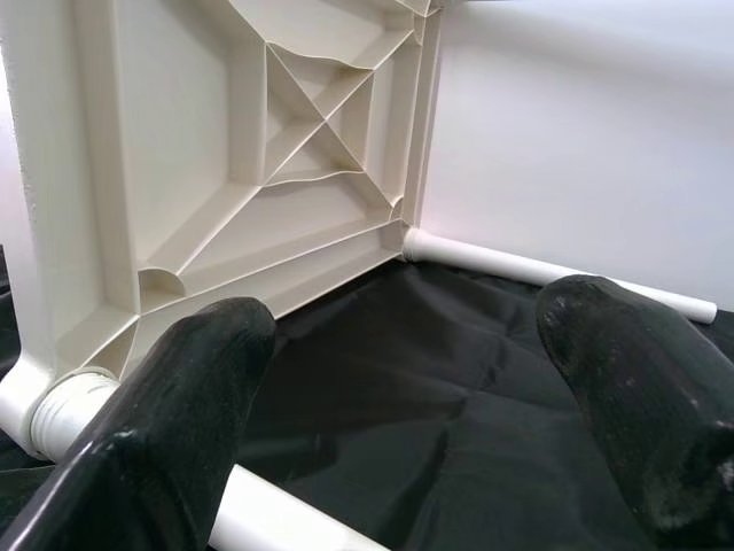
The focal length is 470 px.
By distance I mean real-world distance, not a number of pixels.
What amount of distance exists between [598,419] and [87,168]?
0.21m

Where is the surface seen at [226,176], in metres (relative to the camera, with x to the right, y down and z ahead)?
(-0.082, -0.052, 0.266)

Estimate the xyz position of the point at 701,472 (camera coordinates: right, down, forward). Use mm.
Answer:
(41, 26, 58)

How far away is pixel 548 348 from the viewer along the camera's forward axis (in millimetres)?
99

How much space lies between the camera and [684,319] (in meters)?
0.07

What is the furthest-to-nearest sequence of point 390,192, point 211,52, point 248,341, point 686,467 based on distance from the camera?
point 390,192
point 211,52
point 248,341
point 686,467

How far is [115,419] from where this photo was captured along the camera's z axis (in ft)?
0.20

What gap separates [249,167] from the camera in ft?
0.87

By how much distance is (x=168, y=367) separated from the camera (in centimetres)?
6.8

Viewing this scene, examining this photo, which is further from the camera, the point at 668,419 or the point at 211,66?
the point at 211,66

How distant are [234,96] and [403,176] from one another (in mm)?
284

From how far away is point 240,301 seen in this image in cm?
9.5

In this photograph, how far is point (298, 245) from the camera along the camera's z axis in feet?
1.19

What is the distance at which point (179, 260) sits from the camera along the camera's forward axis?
234 mm

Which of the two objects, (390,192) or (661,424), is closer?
(661,424)

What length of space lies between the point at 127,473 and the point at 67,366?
0.17 meters

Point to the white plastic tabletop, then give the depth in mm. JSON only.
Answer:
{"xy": [228, 150], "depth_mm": 262}

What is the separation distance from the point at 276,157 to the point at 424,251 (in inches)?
12.72
